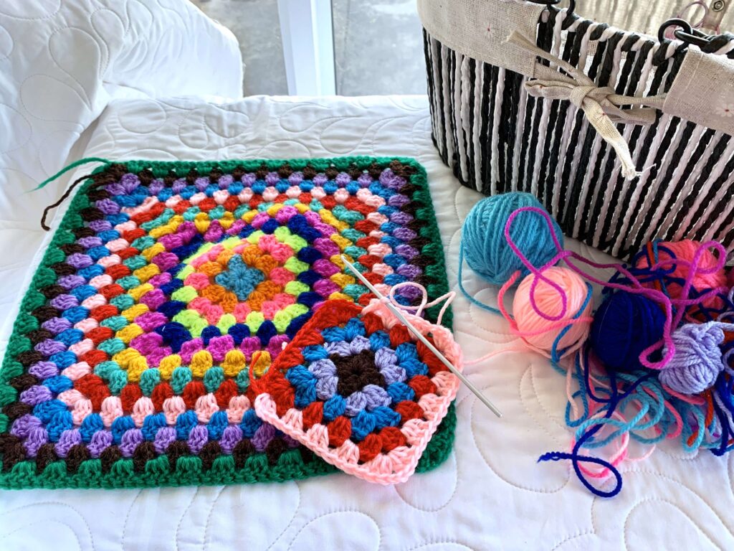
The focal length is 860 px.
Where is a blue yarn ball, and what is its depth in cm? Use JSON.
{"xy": [494, 242], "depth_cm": 67.9}
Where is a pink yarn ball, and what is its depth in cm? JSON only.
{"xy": [684, 270], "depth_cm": 63.9}
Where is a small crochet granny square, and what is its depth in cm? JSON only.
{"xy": [362, 389], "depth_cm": 64.5}
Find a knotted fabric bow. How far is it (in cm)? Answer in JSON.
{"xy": [589, 100], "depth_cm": 61.4}
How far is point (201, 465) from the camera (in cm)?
62.2
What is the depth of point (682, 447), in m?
0.626
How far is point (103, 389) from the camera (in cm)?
65.5
